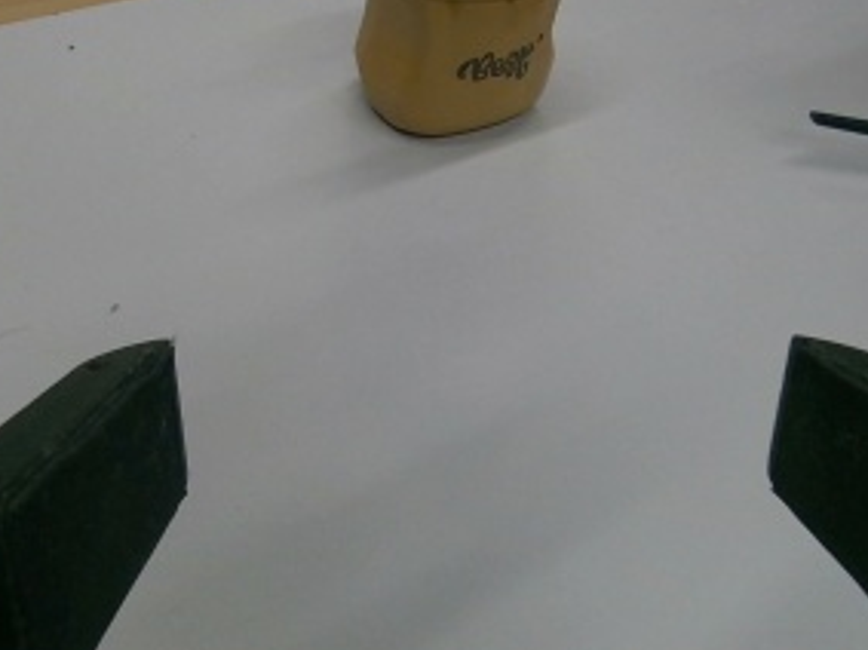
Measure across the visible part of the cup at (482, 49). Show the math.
True span: about 8.1 cm
Edge pixels: (357, 49), (553, 49)
Apparent span = 553 - 357 = 196 px
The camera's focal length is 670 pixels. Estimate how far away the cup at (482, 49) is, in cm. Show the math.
Depth = focal length * true span / apparent span = 670 * 8.1 / 196 = 27.7 cm
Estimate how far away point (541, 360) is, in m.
0.213
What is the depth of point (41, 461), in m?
0.064
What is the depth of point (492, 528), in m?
0.177
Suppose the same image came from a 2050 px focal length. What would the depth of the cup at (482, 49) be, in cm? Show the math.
Depth = focal length * true span / apparent span = 2050 * 8.1 / 196 = 84.7 cm
